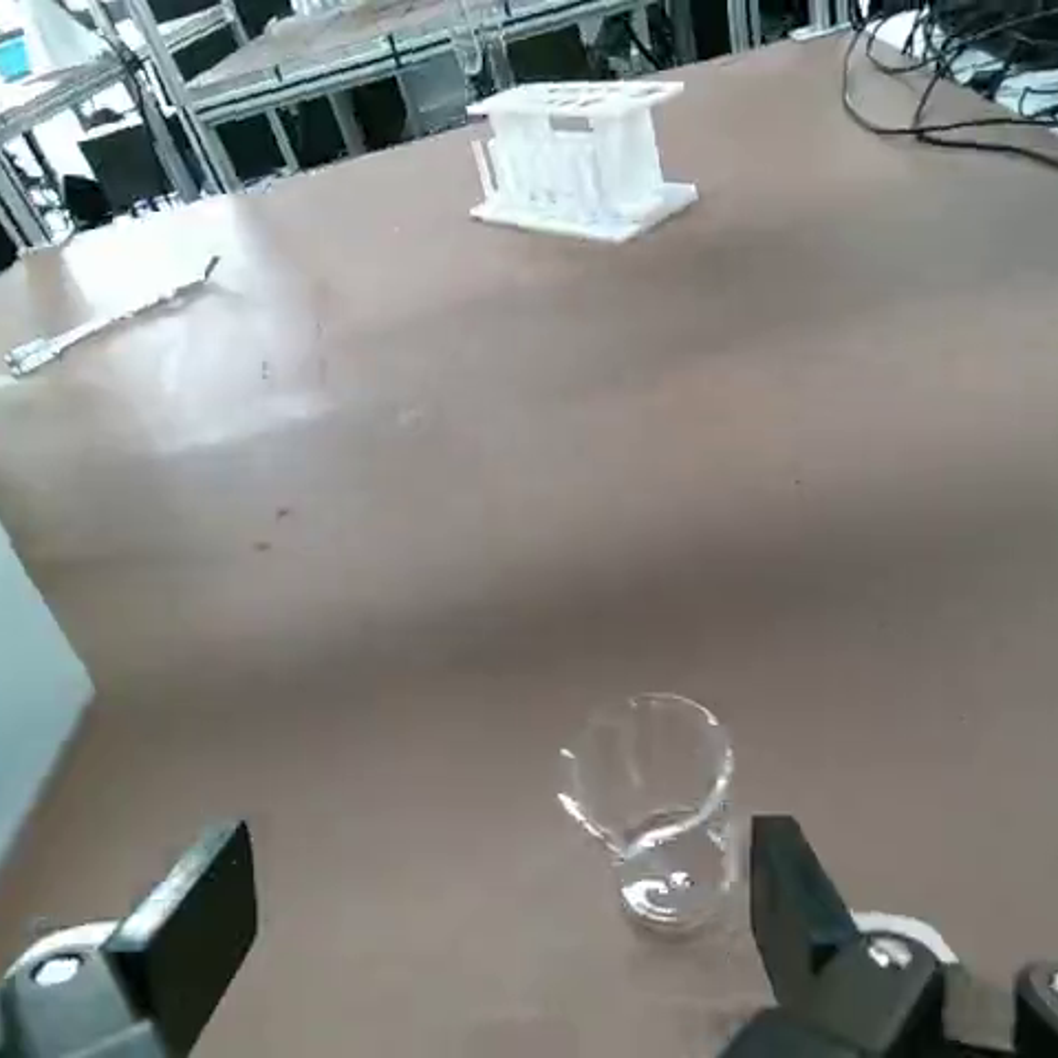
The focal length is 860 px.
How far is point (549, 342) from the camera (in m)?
0.596
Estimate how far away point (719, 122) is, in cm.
91.7
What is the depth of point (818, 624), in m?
0.343
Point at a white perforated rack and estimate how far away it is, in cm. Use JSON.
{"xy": [569, 159], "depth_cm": 73.2}
